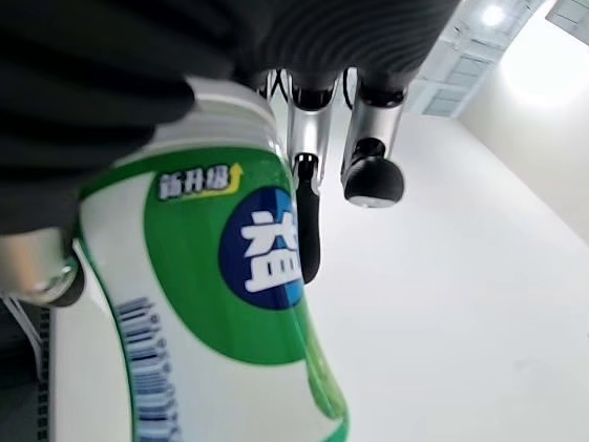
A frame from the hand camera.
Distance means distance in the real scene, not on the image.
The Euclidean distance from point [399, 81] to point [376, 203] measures 4.2 centimeters.
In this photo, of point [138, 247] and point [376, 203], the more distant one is point [376, 203].
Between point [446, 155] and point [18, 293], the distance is 197.4 centimeters.
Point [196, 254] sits 7.0 centimeters from the camera.
